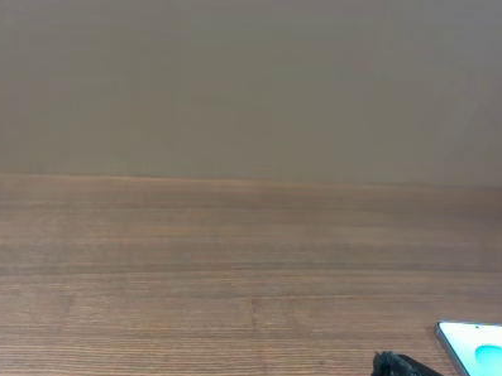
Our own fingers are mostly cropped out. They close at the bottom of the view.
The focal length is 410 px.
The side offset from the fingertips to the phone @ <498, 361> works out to 24.5 cm to the right.
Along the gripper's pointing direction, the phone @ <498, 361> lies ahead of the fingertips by 17.3 cm.
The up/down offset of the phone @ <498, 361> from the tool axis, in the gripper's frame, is 16.5 cm down.
